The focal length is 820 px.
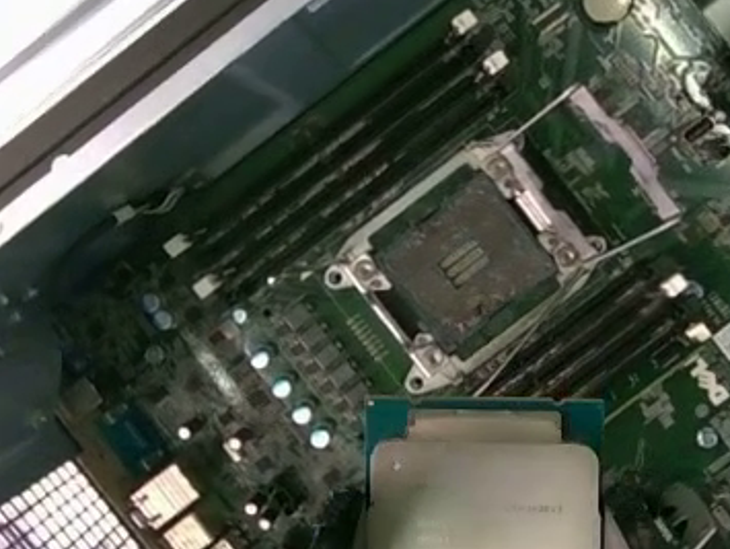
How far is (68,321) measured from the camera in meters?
0.36

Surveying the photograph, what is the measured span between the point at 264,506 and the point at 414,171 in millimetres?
155

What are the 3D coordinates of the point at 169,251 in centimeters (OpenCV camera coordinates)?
(-7.8, -1.0, 33.7)

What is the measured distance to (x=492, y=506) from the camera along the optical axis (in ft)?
0.50

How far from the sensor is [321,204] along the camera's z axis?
13.60 inches

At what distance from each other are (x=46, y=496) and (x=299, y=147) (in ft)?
0.60

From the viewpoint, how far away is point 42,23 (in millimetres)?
377

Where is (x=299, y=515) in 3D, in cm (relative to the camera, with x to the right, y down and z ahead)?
(-2.7, 10.1, 35.8)

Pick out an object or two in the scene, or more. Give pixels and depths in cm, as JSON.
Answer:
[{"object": "cpu", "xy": [482, 545], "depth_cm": 15.3}]

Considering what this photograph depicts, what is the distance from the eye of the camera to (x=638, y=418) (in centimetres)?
34.1

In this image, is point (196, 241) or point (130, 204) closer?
point (130, 204)

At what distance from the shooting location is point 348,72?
1.099 ft

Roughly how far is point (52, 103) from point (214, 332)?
17.1 centimetres

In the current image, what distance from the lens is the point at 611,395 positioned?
0.34 metres

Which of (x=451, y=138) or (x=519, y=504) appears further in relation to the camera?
(x=451, y=138)

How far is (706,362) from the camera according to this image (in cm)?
33.6

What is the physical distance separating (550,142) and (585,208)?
31 mm

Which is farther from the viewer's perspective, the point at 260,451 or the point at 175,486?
the point at 260,451
